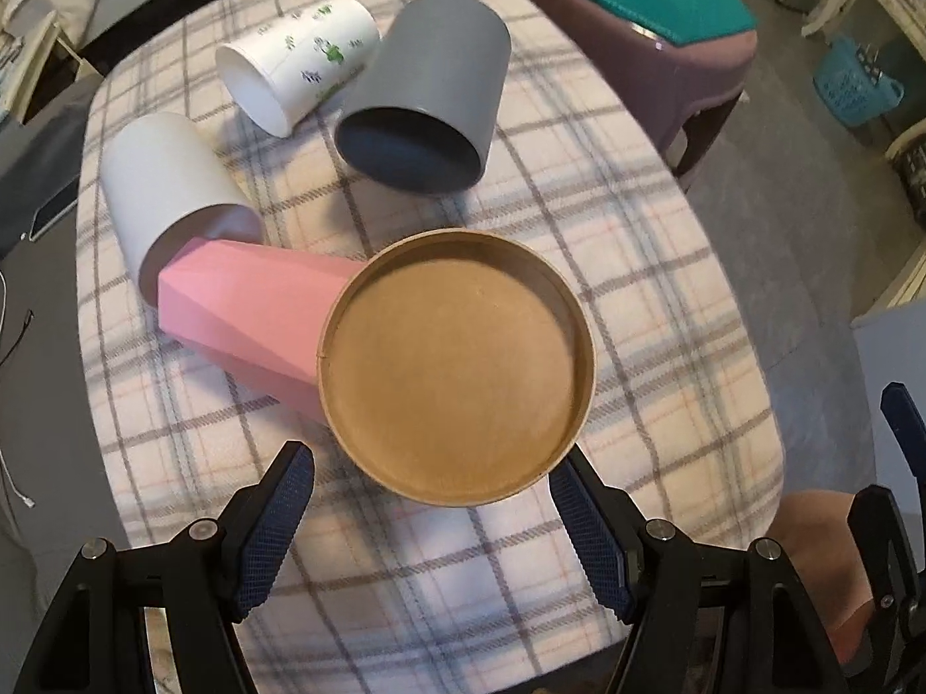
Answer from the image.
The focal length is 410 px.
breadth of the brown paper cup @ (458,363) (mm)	76
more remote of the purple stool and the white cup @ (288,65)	purple stool
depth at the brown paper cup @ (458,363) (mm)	110
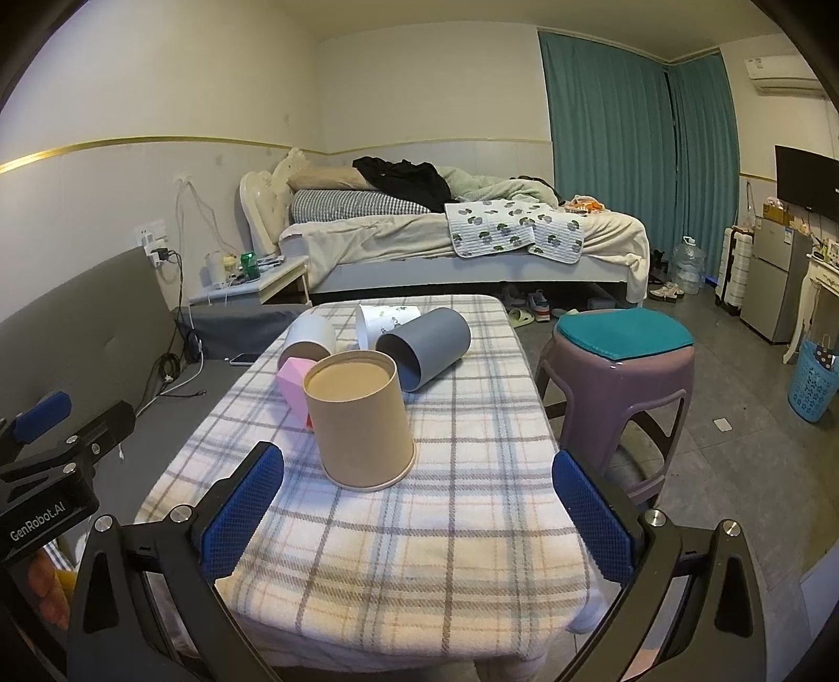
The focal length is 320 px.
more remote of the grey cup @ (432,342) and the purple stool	purple stool
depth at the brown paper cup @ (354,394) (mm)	229
